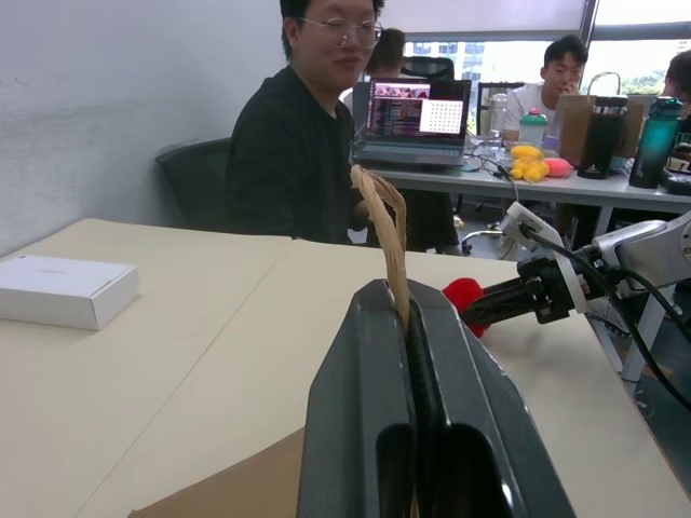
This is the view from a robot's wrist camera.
Question: Estimate depth: point (x=217, y=324). Answer in centimeters. A rough figure will do. Digits only.
Answer: 51

Question: Can you tell how far point (x=216, y=365) is from the camera, in centimeters? A rough figure will do. Digits only.
Answer: 44

Question: Need depth of point (x=136, y=281) from the camera. Answer in centimeters. A rough figure will do. Digits only.
Answer: 57

Question: What's the range from the camera to point (x=634, y=130), in centimeters? A rough figure will do. Digits only.
Answer: 115

Question: Which is nearer to us in this shot, point (x=615, y=116) or point (x=510, y=354)?
Answer: point (x=510, y=354)

